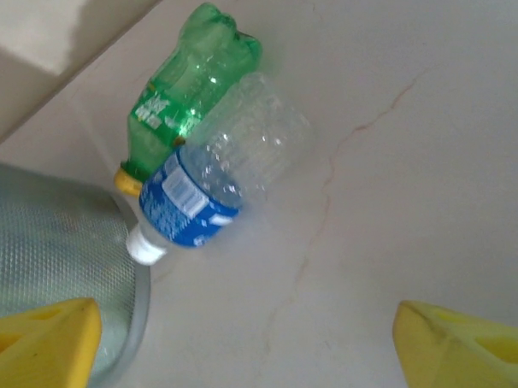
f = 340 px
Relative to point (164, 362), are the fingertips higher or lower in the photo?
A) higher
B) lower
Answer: A
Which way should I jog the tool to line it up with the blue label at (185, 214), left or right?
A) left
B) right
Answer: A
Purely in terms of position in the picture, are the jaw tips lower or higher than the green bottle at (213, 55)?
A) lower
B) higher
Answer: A
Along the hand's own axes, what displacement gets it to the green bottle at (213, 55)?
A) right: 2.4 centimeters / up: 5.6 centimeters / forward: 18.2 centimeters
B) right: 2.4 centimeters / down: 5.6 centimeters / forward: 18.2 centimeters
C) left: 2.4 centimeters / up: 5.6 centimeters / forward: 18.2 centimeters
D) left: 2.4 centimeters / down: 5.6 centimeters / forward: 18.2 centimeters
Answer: C
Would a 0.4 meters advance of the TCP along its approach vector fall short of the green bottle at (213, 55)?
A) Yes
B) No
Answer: B
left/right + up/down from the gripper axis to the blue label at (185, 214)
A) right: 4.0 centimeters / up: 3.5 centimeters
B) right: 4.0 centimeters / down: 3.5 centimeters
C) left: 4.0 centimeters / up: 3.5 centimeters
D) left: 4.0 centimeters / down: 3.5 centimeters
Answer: D
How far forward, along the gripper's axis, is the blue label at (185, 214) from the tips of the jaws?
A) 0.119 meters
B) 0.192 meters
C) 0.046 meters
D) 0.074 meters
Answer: A
